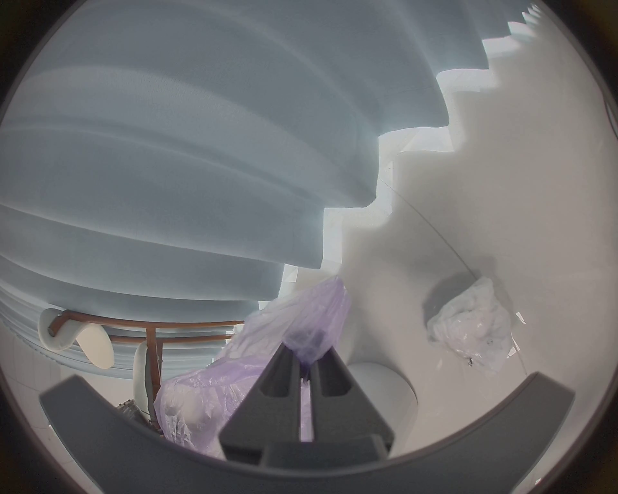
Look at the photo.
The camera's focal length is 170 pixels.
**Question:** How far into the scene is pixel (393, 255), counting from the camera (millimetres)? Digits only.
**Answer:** 277

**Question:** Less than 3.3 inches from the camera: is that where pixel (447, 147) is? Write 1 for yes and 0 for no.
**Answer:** 0

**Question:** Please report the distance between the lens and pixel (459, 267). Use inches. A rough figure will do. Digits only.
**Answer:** 8

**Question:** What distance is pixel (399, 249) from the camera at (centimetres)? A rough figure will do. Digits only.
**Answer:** 27

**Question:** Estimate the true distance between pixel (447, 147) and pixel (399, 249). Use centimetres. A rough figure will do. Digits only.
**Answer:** 20

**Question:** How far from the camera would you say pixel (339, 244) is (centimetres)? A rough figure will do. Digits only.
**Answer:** 37

